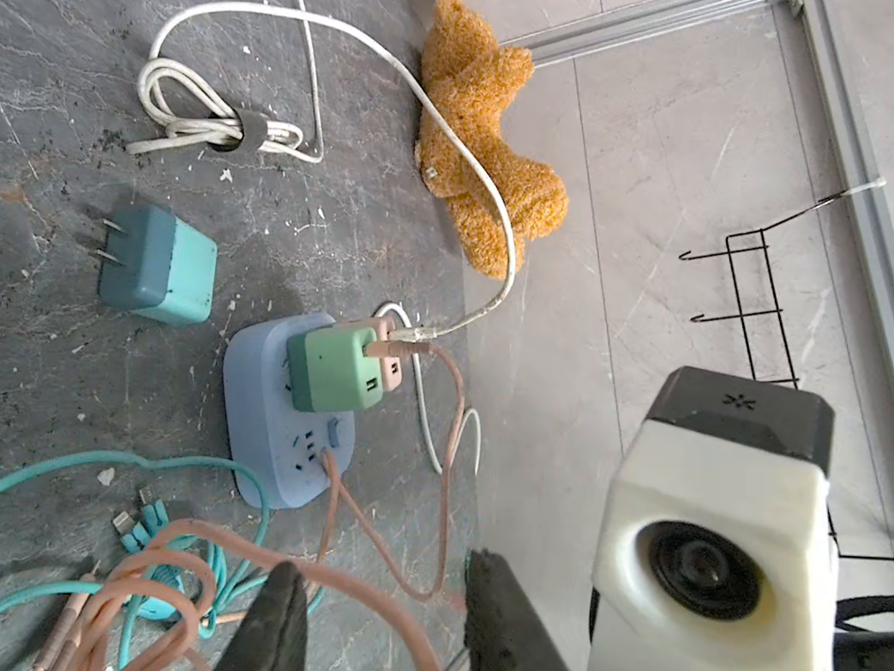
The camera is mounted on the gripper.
To grab the blue power strip @ 279,438, do I steer left or right?
Answer: left
Distance from the end of the fingers to the green adapter @ 335,377, please. No need to be exact.
Answer: 22 centimeters
How far forward along the gripper's axis does the blue power strip @ 279,438 sit relative to the gripper's fingertips? No need to be exact.
Answer: 18 centimeters
